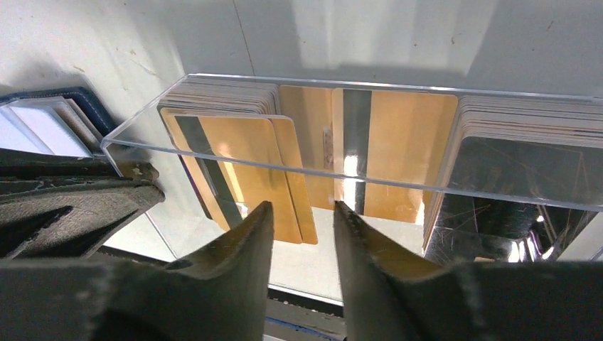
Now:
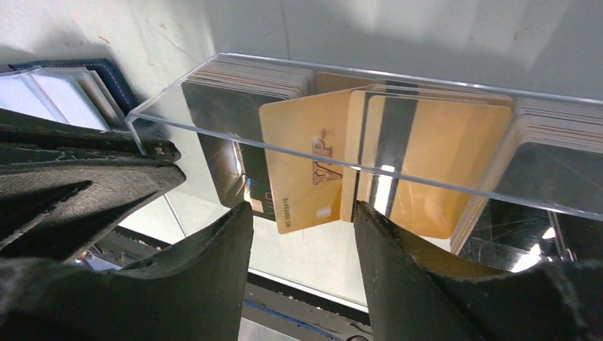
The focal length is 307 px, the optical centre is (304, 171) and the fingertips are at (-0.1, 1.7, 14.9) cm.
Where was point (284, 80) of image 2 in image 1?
[250, 96]
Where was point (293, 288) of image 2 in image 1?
[286, 293]
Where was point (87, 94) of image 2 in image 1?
[66, 122]
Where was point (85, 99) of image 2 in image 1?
[65, 128]
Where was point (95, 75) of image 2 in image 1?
[73, 103]
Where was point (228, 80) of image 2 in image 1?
[198, 100]
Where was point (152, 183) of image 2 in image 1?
[132, 203]
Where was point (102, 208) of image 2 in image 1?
[84, 231]
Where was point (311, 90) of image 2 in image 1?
[276, 104]
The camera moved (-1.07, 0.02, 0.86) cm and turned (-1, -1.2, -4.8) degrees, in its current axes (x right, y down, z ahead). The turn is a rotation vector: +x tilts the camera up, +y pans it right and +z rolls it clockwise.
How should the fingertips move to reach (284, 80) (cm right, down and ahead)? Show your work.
Same point in image 1: (250, 96)
Lens distortion: small
Corrected for the turn = (250, 96) rotated by (1, 1.2, 4.8) degrees = (263, 87)
Parallax in x = 263 - 284 = -21 px
Pixels from centre = 263 - 304 = -41 px
Depth = (focal length · move right - pixels from centre · move ahead) / parallax = (307 · (-1.07) - (-41) · 0.86) / (-21) = (-328.49 - (-35.26)) / (-21) = -293.23 / (-21) = 14.0 cm
Right of the camera = (x - centre x) · depth / focal length = (284 - 304) · 14.0 / 307 = -0.9 cm
Down from the camera = (y - centre y) · depth / focal length = (80 - 171) · 14.0 / 307 = -4.1 cm
From the fingertips = (right, down, depth) - fingertips = (-0.9, -4.1, 14.0) - (-0.1, 1.7, 14.9) = (-0.8, -5.8, -0.9) cm
Between the fingers? no
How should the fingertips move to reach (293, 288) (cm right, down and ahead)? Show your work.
Same point in image 1: (286, 293)
Lens distortion: small
Corrected for the turn = (286, 293) rotated by (1, 1.2, 4.8) degrees = (283, 285)
Parallax in x = 283 - 293 = -10 px
Pixels from centre = 283 - 304 = -21 px
Depth = (focal length · move right - pixels from centre · move ahead) / parallax = (307 · (-1.07) - (-21) · 0.86) / (-10) = (-328.49 - (-18.06)) / (-10) = -310.43 / (-10) = 31.0 cm
Right of the camera = (x - centre x) · depth / focal length = (293 - 304) · 31.0 / 307 = -1.1 cm
Down from the camera = (y - centre y) · depth / focal length = (288 - 171) · 31.0 / 307 = 11.8 cm
From the fingertips = (right, down, depth) - fingertips = (-1.1, 11.8, 31.0) - (-0.1, 1.7, 14.9) = (-1.0, 10.1, 16.1) cm
Between the fingers? no
